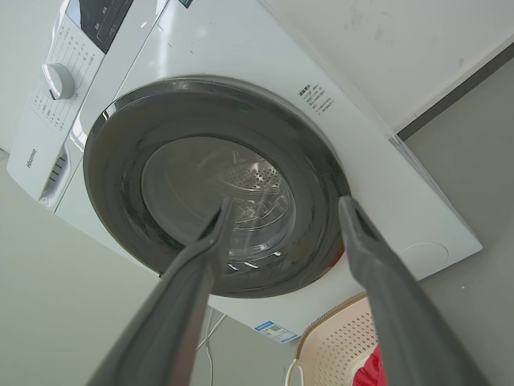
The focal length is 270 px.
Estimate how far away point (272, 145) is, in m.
0.396
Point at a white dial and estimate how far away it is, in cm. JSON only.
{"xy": [58, 81], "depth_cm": 39.8}
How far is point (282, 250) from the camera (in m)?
0.553
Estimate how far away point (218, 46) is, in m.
0.362
